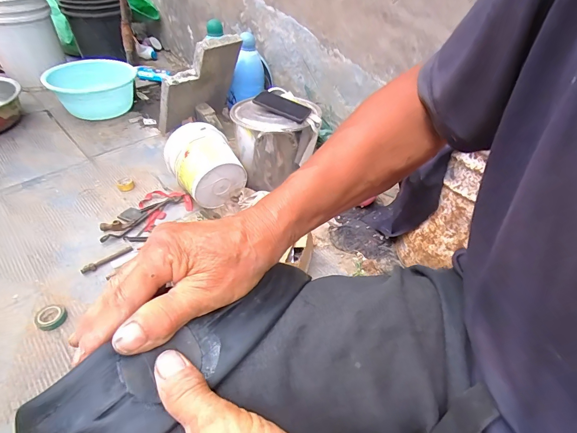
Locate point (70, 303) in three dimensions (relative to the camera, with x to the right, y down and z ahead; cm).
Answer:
(-49.4, 19.7, 73.4)

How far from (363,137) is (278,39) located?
116.6 cm

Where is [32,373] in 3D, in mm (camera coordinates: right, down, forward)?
(-501, 308, 636)

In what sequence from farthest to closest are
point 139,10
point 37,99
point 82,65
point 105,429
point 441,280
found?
point 139,10 → point 37,99 → point 82,65 → point 441,280 → point 105,429

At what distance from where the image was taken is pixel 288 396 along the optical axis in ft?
0.705

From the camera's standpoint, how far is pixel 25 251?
833 millimetres

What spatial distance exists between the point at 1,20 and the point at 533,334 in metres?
1.643

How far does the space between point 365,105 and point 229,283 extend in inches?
8.26

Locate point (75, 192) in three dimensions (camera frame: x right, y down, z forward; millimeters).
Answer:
(-653, -72, 994)

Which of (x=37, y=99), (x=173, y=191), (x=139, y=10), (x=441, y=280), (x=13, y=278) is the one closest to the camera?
(x=441, y=280)

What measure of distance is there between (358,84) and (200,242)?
41.99 inches

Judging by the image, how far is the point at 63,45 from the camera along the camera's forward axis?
5.117 feet

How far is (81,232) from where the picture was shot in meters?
0.900

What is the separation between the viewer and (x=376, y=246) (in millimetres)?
910

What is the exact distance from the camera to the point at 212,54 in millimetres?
1117

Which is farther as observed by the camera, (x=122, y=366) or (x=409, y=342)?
(x=409, y=342)

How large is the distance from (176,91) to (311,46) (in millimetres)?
512

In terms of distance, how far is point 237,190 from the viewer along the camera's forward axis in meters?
1.015

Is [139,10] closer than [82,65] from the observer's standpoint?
No

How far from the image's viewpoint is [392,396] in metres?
0.256

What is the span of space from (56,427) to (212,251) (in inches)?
4.67

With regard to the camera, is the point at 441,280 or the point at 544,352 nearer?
the point at 544,352

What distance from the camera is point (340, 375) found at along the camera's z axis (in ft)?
0.771
